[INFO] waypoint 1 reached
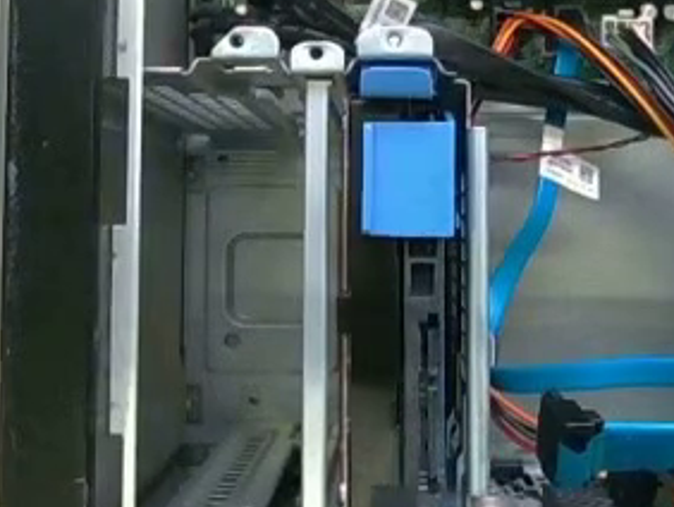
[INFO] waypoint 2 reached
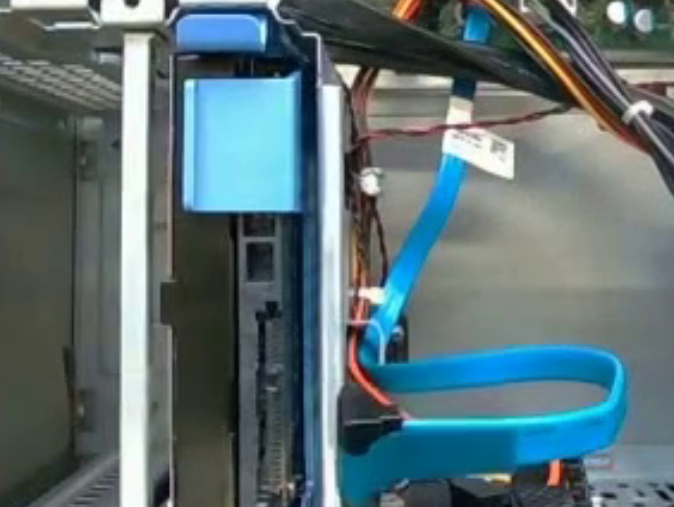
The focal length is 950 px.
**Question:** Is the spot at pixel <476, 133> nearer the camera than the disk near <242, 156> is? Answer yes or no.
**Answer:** no

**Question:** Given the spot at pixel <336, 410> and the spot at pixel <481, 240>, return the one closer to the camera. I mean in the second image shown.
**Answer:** The nearer one is the spot at pixel <336, 410>.

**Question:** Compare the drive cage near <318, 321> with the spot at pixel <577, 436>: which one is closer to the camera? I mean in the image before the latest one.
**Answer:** I'd say the spot at pixel <577, 436>.

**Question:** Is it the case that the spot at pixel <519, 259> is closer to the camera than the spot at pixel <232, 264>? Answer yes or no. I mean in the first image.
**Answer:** yes

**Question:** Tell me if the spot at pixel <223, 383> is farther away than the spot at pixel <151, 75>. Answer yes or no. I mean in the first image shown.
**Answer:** yes

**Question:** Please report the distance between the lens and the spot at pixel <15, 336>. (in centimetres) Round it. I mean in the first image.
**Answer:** Estimated at 20 centimetres.

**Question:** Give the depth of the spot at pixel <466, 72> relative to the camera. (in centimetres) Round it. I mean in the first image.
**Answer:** I'd estimate 29 centimetres.

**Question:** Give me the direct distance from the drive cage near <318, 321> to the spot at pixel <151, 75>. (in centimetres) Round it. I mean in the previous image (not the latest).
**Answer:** Roughly 7 centimetres.

